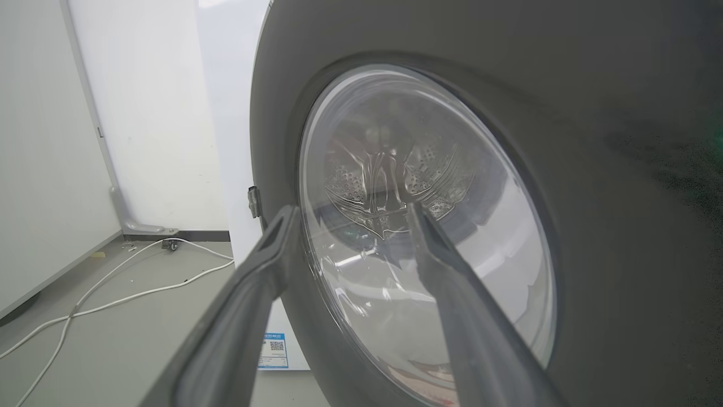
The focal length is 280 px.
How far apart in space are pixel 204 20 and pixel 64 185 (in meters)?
0.885

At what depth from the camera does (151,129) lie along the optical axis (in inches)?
37.76

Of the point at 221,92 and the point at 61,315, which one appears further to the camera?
the point at 61,315

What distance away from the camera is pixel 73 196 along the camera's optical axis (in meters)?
0.855

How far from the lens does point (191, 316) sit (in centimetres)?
77.7

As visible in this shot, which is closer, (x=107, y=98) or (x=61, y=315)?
(x=61, y=315)

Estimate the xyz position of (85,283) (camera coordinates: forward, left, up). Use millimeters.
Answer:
(883, 926, -301)

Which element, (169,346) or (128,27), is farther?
(128,27)

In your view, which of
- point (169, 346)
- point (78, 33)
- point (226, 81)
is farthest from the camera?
point (78, 33)

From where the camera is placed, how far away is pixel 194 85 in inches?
35.32

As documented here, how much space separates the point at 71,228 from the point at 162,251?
298mm

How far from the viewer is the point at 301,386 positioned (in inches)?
23.66

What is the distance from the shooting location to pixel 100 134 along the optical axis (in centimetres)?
95.6

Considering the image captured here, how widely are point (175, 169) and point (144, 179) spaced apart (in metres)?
0.139

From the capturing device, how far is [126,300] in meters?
0.832

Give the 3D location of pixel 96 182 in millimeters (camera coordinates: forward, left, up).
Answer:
(956, 947, 40)

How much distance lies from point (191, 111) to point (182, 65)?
0.145 meters

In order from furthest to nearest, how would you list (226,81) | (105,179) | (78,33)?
(105,179) > (78,33) > (226,81)

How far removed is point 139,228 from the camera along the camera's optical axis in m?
1.079

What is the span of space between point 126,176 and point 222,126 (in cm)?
92.6

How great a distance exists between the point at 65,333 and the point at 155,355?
0.987 feet

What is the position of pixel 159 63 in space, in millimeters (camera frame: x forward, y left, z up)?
(871, 653, 424)

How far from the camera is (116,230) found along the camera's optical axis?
105.9cm
